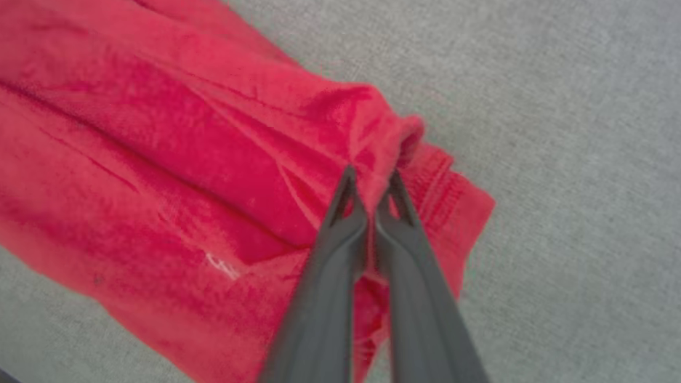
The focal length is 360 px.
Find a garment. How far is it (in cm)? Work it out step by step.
Location: (123, 135)
Endpoints: (52, 279), (235, 13)
Size in the image = √((235 − 52)² + (279 − 13)²) = 323 px
Physical size ≈ 14.2 cm
Distance = focal length × physical size / size in the image = 360 × 14.2 / 323 = 15.8 cm
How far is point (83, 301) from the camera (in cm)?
16.1
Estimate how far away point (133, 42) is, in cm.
15.1
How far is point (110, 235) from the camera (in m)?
0.152
